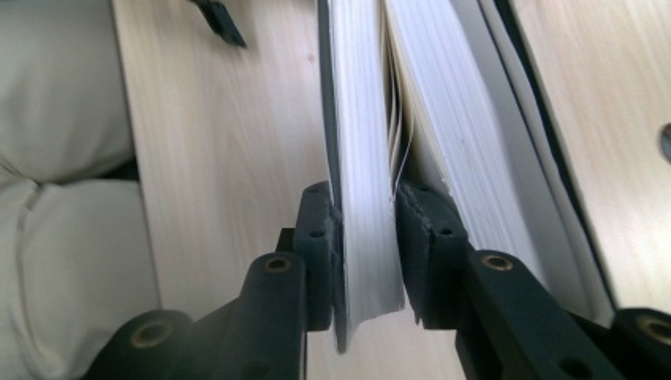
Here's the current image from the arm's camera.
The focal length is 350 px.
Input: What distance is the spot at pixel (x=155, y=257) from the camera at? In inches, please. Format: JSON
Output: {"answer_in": 10.0}
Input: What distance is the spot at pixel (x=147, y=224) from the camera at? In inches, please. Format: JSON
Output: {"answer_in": 10.1}
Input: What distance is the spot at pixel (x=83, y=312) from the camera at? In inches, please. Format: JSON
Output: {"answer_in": 11.1}
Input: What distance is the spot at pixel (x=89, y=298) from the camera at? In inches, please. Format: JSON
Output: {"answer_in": 11.3}
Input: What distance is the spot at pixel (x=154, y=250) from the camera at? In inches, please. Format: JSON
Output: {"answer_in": 10.0}
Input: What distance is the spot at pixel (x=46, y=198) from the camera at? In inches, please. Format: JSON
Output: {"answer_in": 12.7}
